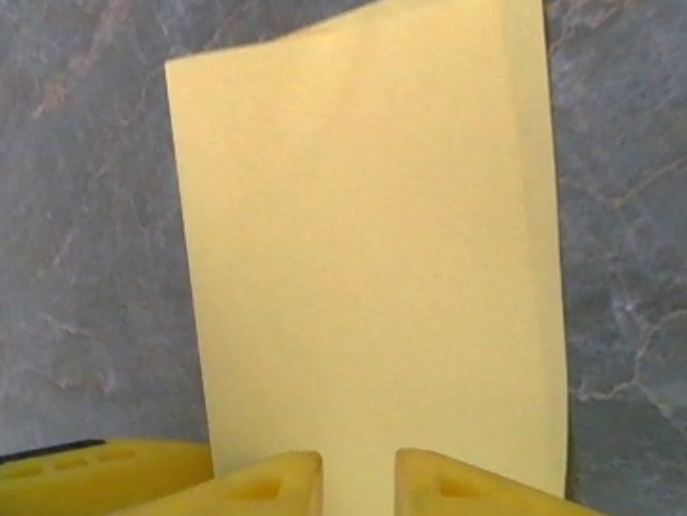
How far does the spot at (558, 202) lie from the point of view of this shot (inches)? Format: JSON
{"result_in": 4.5}
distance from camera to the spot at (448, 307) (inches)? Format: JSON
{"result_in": 5.3}
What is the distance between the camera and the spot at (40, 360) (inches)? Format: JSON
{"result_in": 12.0}
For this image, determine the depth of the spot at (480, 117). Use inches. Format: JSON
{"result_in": 4.8}
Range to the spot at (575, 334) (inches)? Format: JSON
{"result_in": 4.6}
